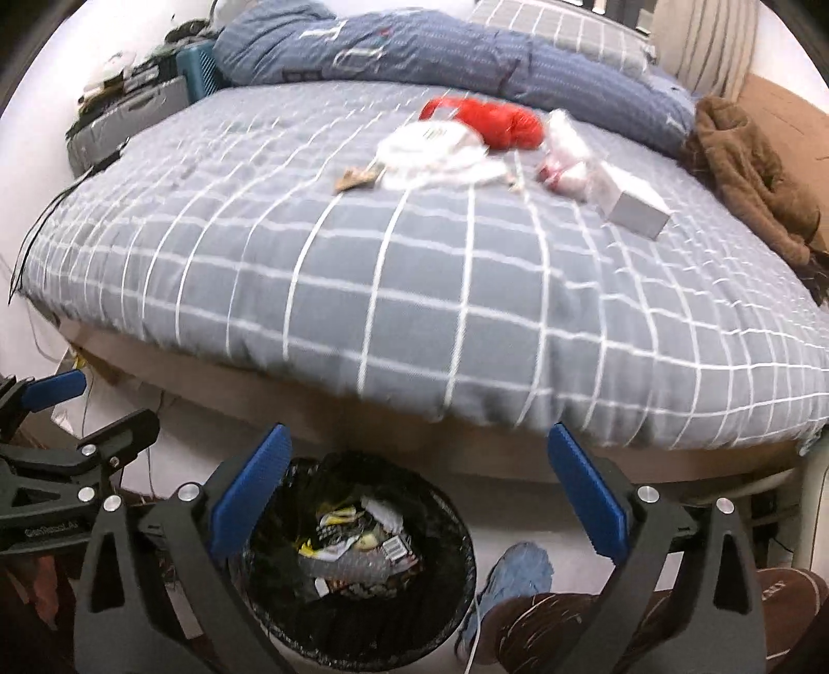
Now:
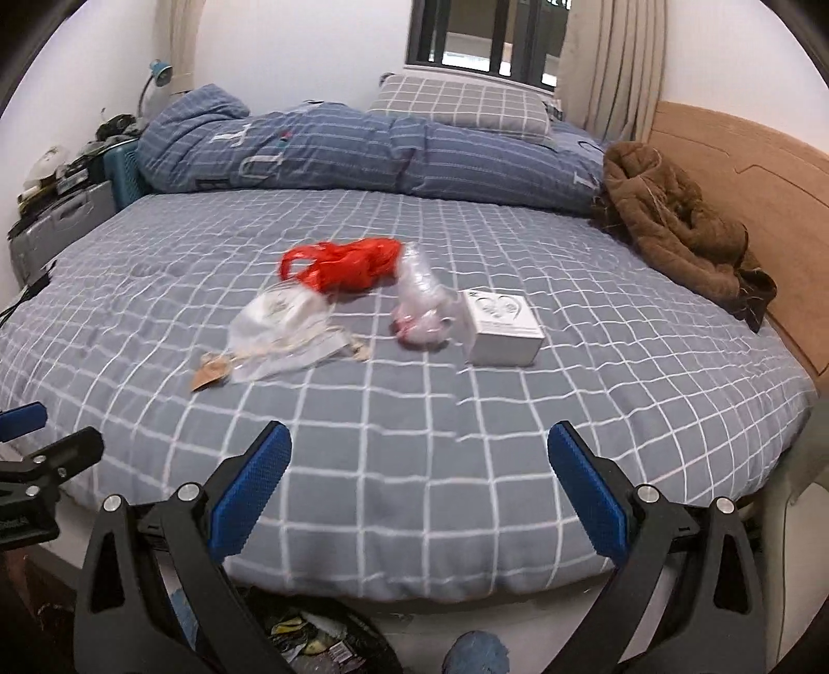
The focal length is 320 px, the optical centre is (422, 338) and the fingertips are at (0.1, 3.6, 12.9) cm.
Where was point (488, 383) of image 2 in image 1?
[627, 239]
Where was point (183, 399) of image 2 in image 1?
[323, 197]
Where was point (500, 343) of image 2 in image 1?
[637, 207]
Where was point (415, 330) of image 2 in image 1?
[566, 177]
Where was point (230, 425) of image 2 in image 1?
[393, 215]
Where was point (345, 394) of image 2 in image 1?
[512, 209]
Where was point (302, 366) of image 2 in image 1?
[463, 184]
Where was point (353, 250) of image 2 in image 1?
[497, 109]
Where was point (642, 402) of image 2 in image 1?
[742, 299]
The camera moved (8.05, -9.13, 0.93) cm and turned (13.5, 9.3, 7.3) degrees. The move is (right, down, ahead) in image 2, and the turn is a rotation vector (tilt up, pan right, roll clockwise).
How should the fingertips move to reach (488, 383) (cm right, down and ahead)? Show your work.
Same point in image 1: (627, 239)
Lens distortion: too large to triangulate
Estimated depth ≈ 28.0 cm
Right of the camera ≈ 6.0 cm
Down from the camera ≈ 4.1 cm
Offset = (right, down, depth) − fingertips = (6.0, 4.1, 28.0) − (0.1, 3.6, 12.9) = (5.9, 0.5, 15.1) cm
Between the fingers? no
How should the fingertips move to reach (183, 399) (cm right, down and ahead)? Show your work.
Same point in image 1: (323, 197)
Lens distortion: too large to triangulate
Estimated depth ≈ 20.7 cm
Right of the camera ≈ -19.8 cm
Down from the camera ≈ 5.1 cm
Offset = (right, down, depth) − fingertips = (-19.8, 5.1, 20.7) − (0.1, 3.6, 12.9) = (-19.9, 1.5, 7.8) cm
Between the fingers? no
